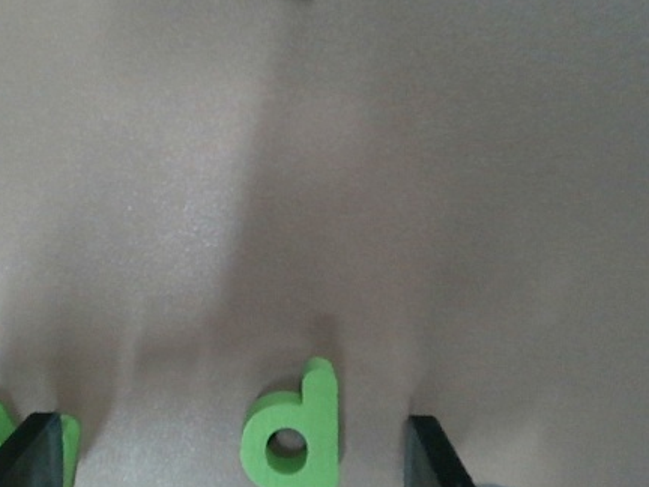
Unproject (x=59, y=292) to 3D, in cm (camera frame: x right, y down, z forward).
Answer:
(-6.7, 1.2, 14.2)

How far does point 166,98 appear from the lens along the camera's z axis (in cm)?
13.6

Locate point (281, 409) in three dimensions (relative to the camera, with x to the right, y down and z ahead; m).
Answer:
(-0.011, 0.040, 0.142)

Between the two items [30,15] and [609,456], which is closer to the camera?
[30,15]

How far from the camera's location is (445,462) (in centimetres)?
13.0

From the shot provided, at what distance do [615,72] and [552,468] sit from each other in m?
0.098

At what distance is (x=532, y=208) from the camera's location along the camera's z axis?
143mm

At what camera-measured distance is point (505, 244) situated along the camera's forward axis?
0.145 meters

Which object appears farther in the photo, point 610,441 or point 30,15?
point 610,441

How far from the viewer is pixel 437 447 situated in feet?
0.449

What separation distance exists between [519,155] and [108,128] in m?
0.099

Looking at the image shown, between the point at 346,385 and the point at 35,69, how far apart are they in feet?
0.359

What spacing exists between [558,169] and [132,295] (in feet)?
0.353

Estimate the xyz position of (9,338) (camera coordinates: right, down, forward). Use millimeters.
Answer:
(-81, 25, 144)

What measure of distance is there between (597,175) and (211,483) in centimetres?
12.3

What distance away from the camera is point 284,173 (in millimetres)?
140

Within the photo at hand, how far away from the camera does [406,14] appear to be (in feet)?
0.444

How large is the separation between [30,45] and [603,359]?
159 mm

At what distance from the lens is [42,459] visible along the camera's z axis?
0.438 feet

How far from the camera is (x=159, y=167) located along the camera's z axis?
0.139 meters
